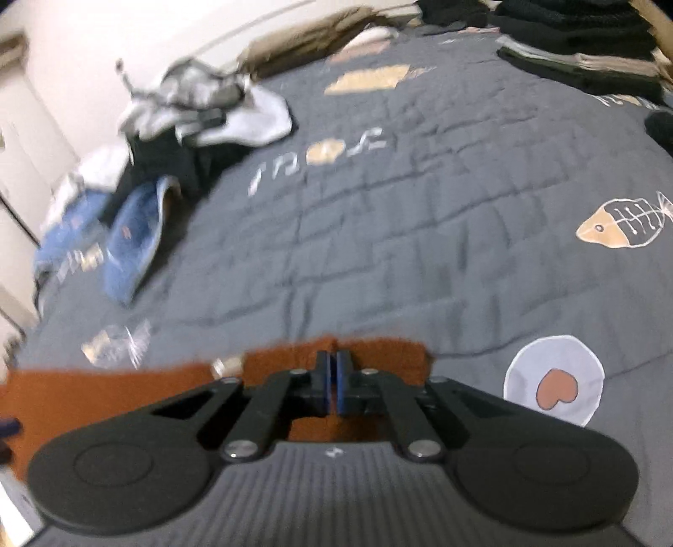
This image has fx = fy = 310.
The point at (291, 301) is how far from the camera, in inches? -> 9.9
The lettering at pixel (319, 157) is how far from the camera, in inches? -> 15.7
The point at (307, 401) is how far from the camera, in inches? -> 3.5
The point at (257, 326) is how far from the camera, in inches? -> 9.6
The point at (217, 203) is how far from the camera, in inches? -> 16.5
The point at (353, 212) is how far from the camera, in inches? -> 11.8
